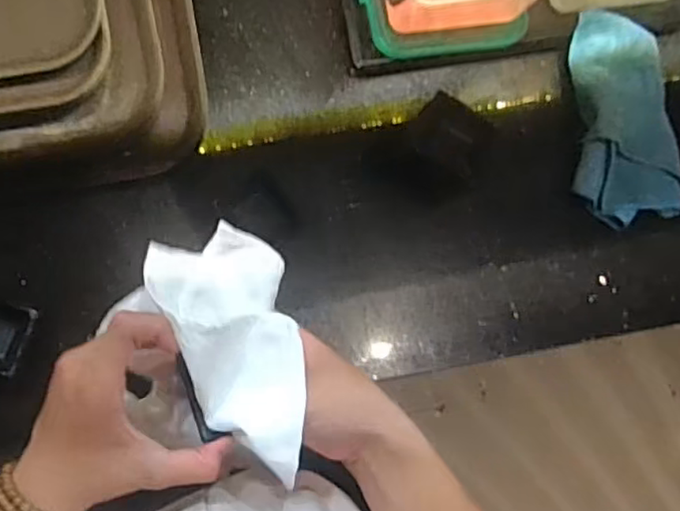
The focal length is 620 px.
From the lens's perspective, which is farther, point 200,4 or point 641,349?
point 641,349

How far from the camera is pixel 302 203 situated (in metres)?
0.619

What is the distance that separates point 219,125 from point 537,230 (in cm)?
35.1

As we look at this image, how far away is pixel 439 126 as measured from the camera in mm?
624

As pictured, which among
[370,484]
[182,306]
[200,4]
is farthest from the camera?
[200,4]

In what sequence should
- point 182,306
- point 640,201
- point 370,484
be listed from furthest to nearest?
1. point 640,201
2. point 370,484
3. point 182,306

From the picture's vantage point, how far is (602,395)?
1658mm

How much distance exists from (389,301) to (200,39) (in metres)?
0.326

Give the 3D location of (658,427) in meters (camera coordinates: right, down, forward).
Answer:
(0.787, 0.443, 1.681)

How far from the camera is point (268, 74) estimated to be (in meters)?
0.667

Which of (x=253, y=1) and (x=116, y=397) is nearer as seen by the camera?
(x=116, y=397)

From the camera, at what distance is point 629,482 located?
1.662 metres

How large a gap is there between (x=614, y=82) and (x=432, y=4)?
0.678 feet

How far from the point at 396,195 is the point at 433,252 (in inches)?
2.73

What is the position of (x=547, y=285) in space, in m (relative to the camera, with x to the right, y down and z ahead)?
(0.214, 0.036, 0.709)

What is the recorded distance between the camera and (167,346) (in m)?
0.353

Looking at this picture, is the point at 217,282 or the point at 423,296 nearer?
the point at 217,282

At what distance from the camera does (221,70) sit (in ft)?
2.131

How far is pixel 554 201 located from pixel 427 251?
15.7cm

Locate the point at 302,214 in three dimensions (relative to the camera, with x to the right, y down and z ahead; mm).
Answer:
(-40, -38, 621)

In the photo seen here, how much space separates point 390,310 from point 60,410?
382 mm

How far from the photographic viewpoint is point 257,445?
370 millimetres

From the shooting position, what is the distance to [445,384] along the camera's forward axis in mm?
1542
